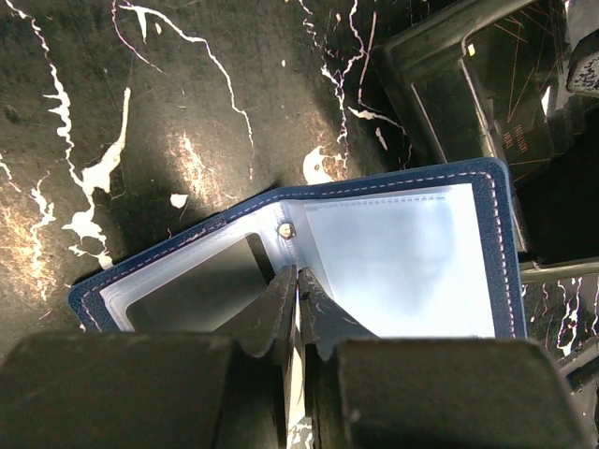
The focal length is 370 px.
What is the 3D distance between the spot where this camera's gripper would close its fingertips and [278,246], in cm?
1.4

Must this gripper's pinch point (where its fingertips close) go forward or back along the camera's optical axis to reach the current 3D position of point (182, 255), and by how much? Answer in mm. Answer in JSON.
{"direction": "back", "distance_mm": 18}

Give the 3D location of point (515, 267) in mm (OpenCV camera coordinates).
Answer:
(62, 11, 105)

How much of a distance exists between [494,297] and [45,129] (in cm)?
14.7

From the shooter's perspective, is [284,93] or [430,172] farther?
[284,93]

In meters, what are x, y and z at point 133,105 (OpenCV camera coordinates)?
(-0.054, -0.040, 0.117)

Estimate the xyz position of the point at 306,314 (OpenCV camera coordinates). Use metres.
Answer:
(0.001, 0.022, 0.094)

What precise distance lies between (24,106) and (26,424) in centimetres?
10.9

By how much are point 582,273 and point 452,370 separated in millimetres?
150

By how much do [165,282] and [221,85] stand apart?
0.073 meters

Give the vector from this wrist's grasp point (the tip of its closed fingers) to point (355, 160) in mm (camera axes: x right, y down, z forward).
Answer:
(26, -49, 10)

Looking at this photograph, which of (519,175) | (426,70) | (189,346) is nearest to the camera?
(189,346)

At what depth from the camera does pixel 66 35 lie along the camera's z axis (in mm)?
106

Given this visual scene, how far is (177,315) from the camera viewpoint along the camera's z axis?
0.133 metres

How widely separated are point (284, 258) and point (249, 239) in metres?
0.017

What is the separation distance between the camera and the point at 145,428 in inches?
1.14

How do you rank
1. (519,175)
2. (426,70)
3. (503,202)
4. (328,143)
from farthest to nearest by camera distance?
1. (519,175)
2. (328,143)
3. (426,70)
4. (503,202)

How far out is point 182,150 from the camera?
5.00 inches

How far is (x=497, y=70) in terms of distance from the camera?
6.35 inches

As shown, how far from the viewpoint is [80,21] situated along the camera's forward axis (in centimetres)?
10.7

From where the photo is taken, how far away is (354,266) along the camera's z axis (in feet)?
0.437

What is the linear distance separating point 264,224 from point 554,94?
157 millimetres

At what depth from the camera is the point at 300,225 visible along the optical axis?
5.54 inches

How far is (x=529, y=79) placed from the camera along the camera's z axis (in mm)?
168

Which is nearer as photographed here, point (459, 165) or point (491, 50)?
point (459, 165)

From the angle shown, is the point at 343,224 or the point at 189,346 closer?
the point at 189,346

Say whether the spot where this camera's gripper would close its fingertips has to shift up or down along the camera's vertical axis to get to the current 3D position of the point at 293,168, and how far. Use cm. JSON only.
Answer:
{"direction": "up", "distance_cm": 4.3}
